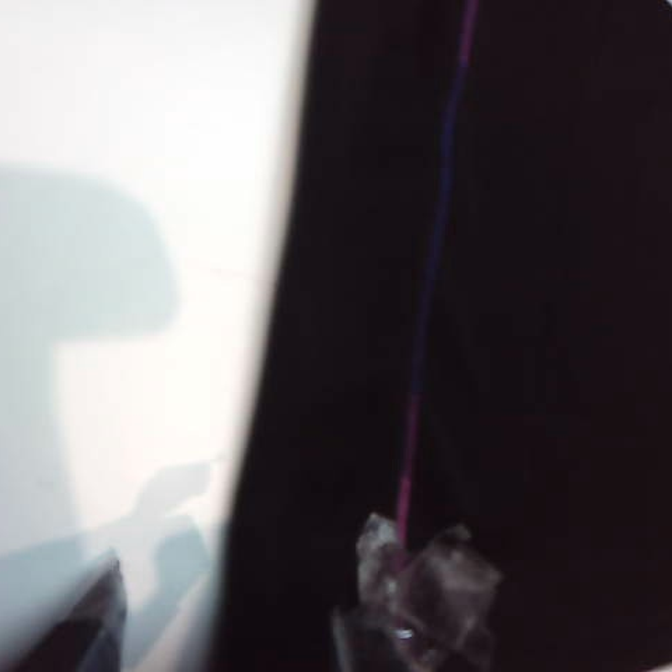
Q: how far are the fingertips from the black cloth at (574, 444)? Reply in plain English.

Around 138mm to the black cloth.

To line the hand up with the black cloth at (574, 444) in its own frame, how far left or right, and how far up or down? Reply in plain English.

Move the gripper 95mm to the right and 43mm down.

